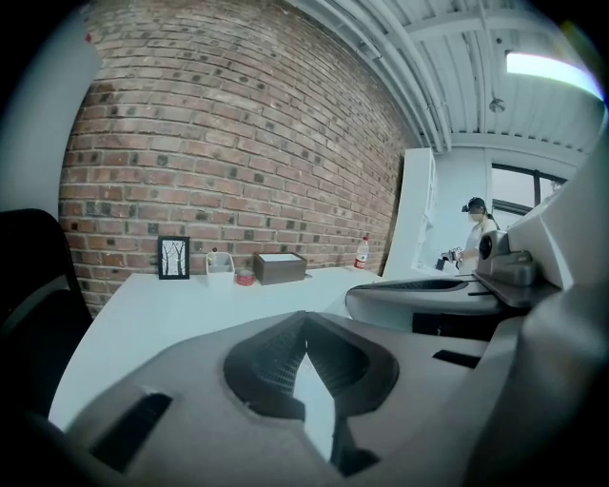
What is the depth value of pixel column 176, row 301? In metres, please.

0.300 m

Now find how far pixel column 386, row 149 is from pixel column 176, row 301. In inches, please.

63.0 in

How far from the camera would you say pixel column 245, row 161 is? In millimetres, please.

482 mm

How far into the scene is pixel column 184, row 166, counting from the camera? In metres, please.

0.367 m

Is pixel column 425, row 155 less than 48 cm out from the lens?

No

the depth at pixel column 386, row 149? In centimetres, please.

101.6 cm

